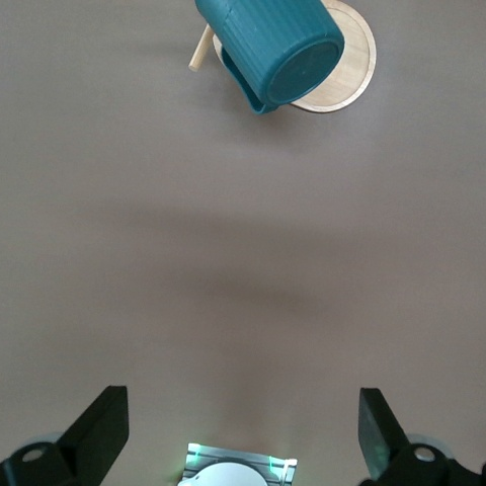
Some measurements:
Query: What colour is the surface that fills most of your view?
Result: Greyish brown
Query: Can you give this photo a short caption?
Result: Teal mug and a round wooden piece
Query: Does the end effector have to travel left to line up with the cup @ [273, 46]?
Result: No
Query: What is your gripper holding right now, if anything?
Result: Nothing
